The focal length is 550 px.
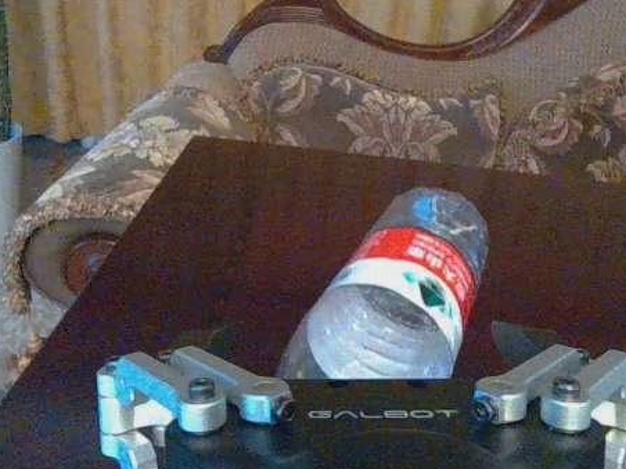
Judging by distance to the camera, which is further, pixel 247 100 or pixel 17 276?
pixel 247 100

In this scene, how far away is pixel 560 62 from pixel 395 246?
58.97 inches

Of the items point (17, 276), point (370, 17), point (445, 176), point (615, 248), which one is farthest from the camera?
point (370, 17)

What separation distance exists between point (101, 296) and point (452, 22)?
1.988m

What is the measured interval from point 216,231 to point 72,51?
6.935ft

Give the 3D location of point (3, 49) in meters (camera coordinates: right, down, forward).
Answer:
(-0.894, -0.537, 1.580)

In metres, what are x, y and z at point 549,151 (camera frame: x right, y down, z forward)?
(0.610, -0.215, 1.370)

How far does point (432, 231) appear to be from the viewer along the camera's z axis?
10.59 inches

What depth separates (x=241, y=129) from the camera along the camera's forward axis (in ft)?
4.232

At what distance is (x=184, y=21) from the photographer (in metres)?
2.088

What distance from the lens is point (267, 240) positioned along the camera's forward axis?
36.6cm

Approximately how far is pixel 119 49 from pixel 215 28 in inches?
15.11

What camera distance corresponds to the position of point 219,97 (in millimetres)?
1345

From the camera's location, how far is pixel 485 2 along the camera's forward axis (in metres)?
1.930

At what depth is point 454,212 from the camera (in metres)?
0.293

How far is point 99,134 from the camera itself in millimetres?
2301

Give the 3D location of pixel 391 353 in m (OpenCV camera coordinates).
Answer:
(0.031, 0.047, 0.219)

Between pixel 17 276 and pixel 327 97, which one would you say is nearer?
pixel 17 276

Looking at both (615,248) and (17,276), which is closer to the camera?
(615,248)

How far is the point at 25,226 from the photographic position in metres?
0.822

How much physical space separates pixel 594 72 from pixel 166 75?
157.3 centimetres

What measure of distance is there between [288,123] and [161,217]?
1.009 meters

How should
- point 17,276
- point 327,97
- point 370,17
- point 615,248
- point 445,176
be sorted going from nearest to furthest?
point 615,248
point 445,176
point 17,276
point 327,97
point 370,17
